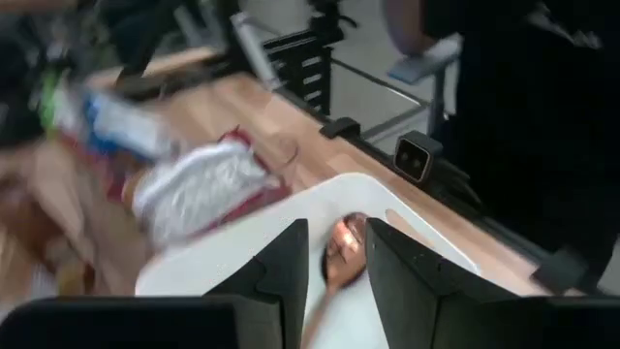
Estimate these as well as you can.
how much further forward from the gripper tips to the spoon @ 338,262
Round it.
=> approx. 14cm
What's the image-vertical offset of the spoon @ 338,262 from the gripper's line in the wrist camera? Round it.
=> down 11cm
